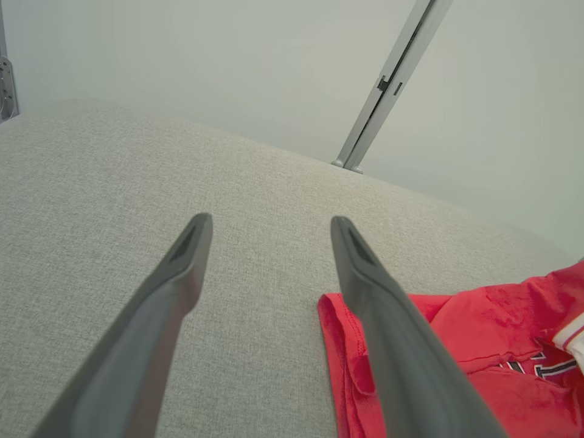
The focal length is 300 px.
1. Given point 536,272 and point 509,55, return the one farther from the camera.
point 509,55
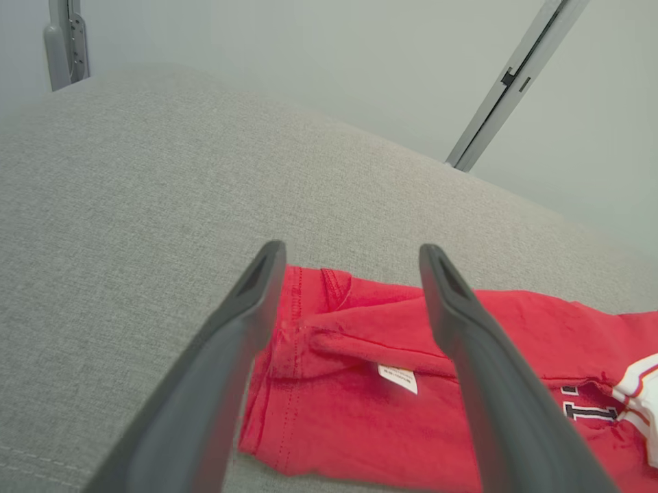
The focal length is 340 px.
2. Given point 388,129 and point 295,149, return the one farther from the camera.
point 388,129
